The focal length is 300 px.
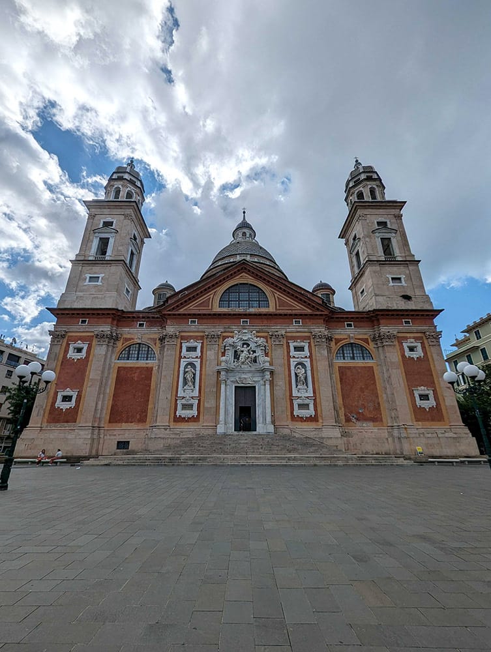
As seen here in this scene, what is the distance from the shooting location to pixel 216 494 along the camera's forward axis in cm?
861

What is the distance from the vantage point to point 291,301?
92.6 ft

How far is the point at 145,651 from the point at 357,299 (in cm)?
3389

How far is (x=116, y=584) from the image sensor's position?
11.2 feet

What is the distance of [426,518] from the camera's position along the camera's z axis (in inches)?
247

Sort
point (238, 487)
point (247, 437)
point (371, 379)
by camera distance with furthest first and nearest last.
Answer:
point (371, 379) > point (247, 437) > point (238, 487)

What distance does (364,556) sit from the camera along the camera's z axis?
4270 millimetres

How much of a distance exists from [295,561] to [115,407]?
2368cm

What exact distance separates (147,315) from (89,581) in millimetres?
25589

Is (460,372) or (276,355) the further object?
(460,372)

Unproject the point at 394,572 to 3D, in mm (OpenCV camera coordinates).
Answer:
(1869, 3089, 3760)

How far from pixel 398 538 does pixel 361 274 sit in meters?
29.9

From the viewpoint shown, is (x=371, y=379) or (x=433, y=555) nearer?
(x=433, y=555)

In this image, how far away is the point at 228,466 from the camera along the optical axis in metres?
16.5

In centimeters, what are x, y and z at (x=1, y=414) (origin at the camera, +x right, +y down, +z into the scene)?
(-3252, 1187, 4006)

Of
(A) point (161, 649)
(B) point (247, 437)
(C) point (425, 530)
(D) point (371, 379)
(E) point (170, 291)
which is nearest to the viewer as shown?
(A) point (161, 649)

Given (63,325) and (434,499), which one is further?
(63,325)

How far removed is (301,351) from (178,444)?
12443 mm

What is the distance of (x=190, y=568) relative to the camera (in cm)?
385

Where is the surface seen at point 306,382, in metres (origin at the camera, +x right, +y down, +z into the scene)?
(5.10, 4.70, 25.02)

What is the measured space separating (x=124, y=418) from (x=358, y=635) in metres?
24.8

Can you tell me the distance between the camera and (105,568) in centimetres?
384

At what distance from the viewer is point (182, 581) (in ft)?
11.5
